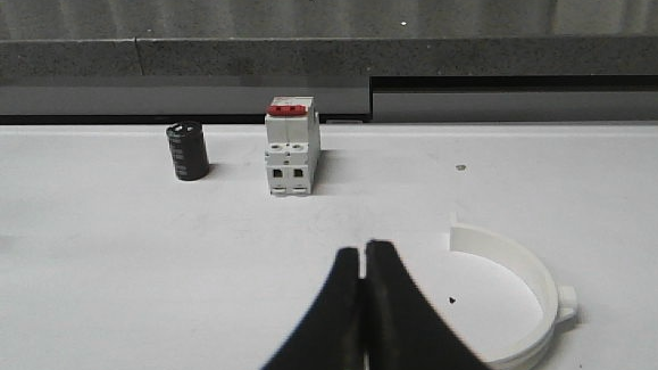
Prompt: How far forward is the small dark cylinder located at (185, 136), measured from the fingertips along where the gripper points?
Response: 35.2 cm

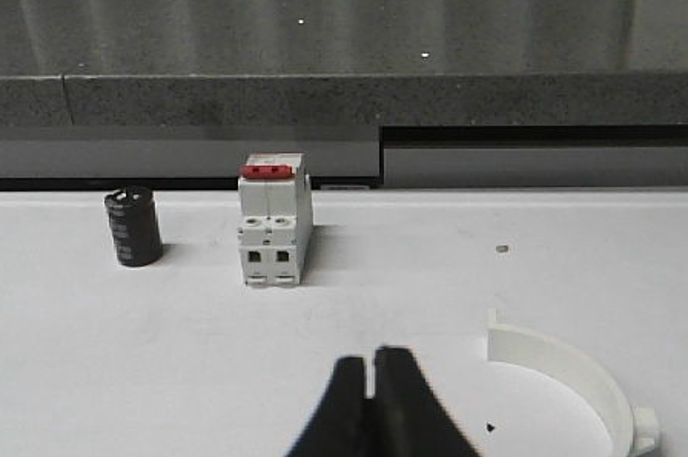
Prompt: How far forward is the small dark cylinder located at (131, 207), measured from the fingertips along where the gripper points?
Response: 35.3 cm

